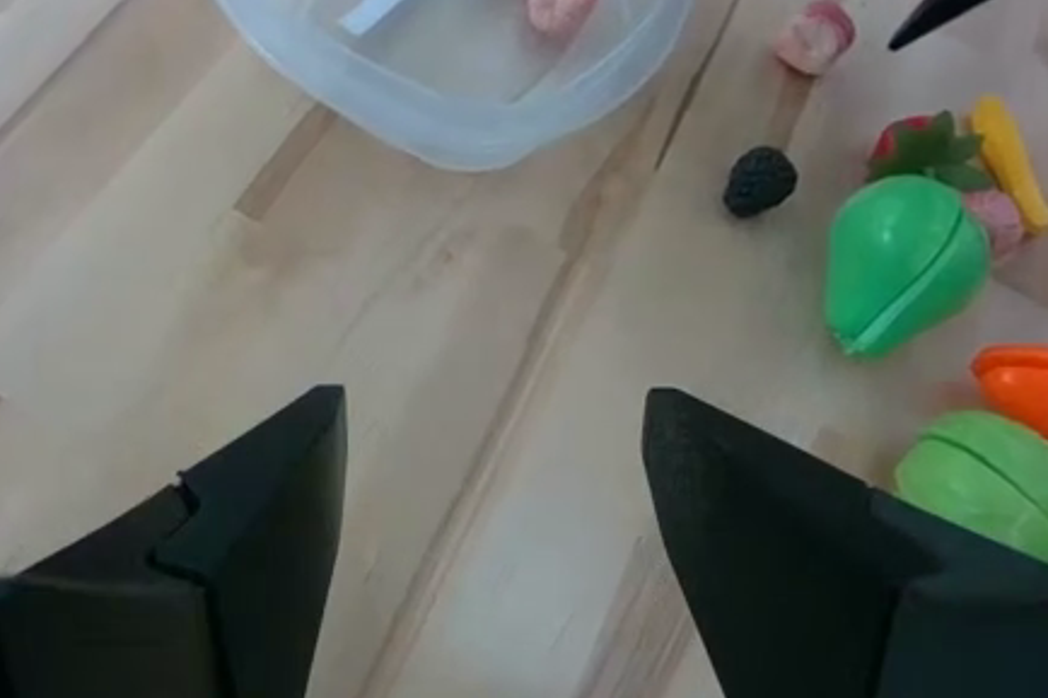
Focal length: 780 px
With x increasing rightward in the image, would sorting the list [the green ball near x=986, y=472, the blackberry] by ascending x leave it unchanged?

No.

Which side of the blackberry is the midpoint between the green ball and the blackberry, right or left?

Right.

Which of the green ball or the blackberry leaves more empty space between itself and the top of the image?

The green ball.

